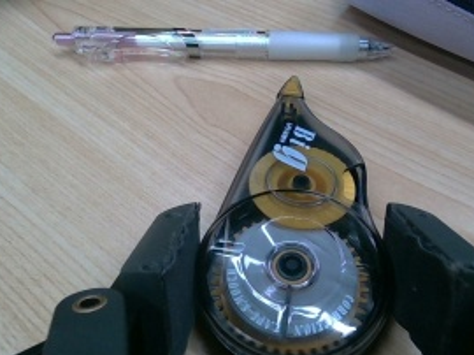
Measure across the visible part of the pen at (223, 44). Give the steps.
Real span: about 14.5 cm
Edges: (58, 44), (388, 44)
Apparent span = 388 - 58 = 330 px
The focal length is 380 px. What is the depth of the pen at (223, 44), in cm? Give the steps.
Distance from the camera = focal length * real span / apparent span = 380 * 14.5 / 330 = 16.7 cm
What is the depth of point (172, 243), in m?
0.07
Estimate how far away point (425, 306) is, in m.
0.07
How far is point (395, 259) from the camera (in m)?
0.09
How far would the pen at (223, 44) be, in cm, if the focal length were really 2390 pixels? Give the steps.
Distance from the camera = focal length * real span / apparent span = 2390 * 14.5 / 330 = 105.0 cm
